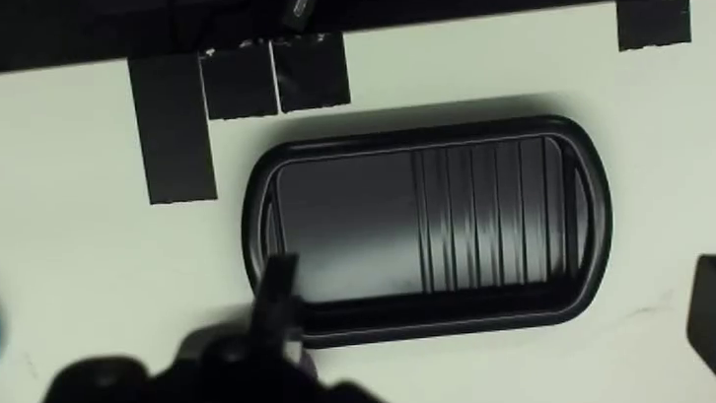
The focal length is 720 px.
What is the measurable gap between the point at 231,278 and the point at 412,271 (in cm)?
13.7

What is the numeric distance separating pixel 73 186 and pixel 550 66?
14.05 inches

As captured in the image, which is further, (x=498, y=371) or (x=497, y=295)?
(x=498, y=371)

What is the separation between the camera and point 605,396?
1.901 ft

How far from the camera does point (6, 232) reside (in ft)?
1.768

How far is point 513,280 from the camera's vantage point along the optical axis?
0.537 meters

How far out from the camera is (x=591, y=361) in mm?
572

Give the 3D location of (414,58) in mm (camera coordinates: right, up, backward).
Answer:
(40, 101, -511)

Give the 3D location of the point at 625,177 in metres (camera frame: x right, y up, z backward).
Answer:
(0.197, 0.018, -0.534)

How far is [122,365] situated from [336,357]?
18.32 inches

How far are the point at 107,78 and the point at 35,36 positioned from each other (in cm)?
83.0

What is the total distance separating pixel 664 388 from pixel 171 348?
0.390m

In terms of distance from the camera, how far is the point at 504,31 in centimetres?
50.7

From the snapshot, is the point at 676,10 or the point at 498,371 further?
the point at 498,371

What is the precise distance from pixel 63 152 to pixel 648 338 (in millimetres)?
465

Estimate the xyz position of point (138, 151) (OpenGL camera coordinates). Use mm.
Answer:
(-160, 37, -525)

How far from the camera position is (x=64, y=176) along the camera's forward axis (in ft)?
1.735

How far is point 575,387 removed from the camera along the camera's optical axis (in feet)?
1.892

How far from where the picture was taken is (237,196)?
1.750ft

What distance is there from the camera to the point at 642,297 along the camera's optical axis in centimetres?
55.9
